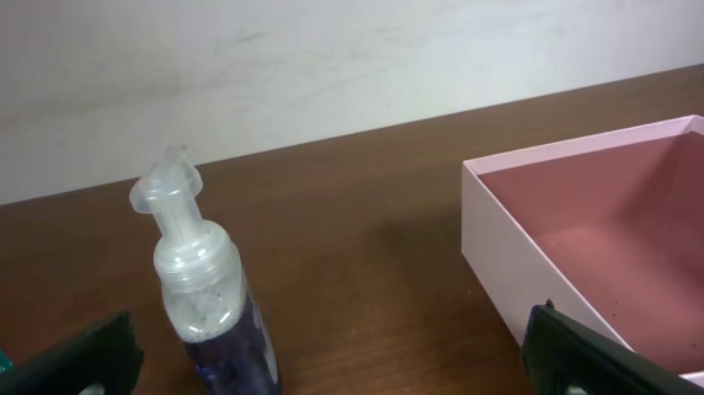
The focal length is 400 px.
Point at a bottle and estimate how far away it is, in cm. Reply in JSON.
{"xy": [212, 309], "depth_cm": 20.3}
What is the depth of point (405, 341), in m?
0.29
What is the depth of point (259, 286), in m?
0.37
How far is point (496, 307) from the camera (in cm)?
29.6
